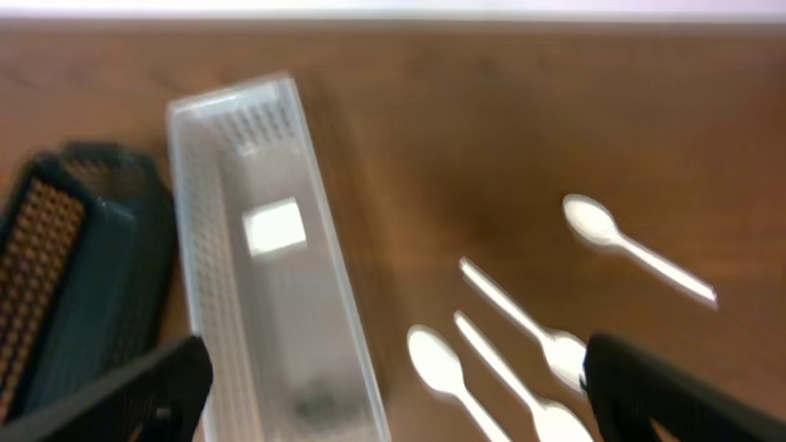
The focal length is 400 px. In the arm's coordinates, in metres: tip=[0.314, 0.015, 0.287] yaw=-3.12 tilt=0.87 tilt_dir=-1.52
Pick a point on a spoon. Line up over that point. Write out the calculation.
Spoon: at (435, 360)
Where the gripper would land: (399, 394)
Error right in the picture ≈ 0.034 m
Error up in the picture ≈ 0.030 m
Picture right, in the arm's axes = (cos(yaw), sin(yaw)) = (cos(-3.12), sin(-3.12)) = (-1.000, -0.022)
Picture up, in the arm's axes = (-sin(yaw), cos(yaw)) = (0.022, -1.000)
Move = error right × picture right + error up × picture up = 0.034 × (-1.000, -0.022) + 0.030 × (0.022, -1.000) = (-0.033, -0.031) m
Goal = tip + move = (0.314, 0.015) + (-0.033, -0.031) = (0.281, -0.016) m
Length of the move = √((-0.033)² + (-0.031)²) = 0.045 m
Lined up before the move (within 0.02 m)? 0.045 ≥ 0.02, so no
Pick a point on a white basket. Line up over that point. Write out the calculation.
White basket: at (272, 301)
Where the gripper would land: (399, 394)
Error right in the picture ≈ -0.128 m
Error up in the picture ≈ 0.085 m
Picture right, in the arm's axes = (cos(yaw), sin(yaw)) = (cos(-3.12), sin(-3.12)) = (-1.000, -0.022)
Picture up, in the arm's axes = (-sin(yaw), cos(yaw)) = (0.022, -1.000)
Move = error right × picture right + error up × picture up = -0.128 × (-1.000, -0.022) + 0.085 × (0.022, -1.000) = (0.130, -0.082) m
Goal = tip + move = (0.314, 0.015) + (0.130, -0.082) = (0.444, -0.067) m
Length of the move = √(0.130² + (-0.082)²) = 0.154 m
Lined up before the move (within 0.02 m)? 0.154 ≥ 0.02, so no
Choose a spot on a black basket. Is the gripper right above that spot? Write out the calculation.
Black basket: at (129, 189)
Where the gripper would land: (399, 394)
Error right in the picture ≈ -0.282 m
Error up in the picture ≈ 0.192 m
Picture right, in the arm's axes = (cos(yaw), sin(yaw)) = (cos(-3.12), sin(-3.12)) = (-1.000, -0.022)
Picture up, in the arm's axes = (-sin(yaw), cos(yaw)) = (0.022, -1.000)
Move = error right × picture right + error up × picture up = -0.282 × (-1.000, -0.022) + 0.192 × (0.022, -1.000) = (0.286, -0.186) m
Goal = tip + move = (0.314, 0.015) + (0.286, -0.186) = (0.600, -0.171) m
Length of the move = √(0.286² + (-0.186)²) = 0.341 m
Lined up (within 0.02 m)? 0.341 ≥ 0.02, so no
